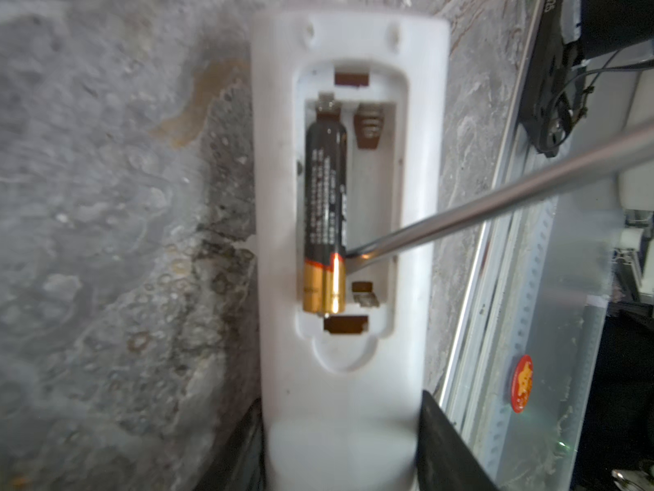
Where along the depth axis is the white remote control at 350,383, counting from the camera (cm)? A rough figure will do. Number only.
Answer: 7
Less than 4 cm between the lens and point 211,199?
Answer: no
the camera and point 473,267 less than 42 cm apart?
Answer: yes
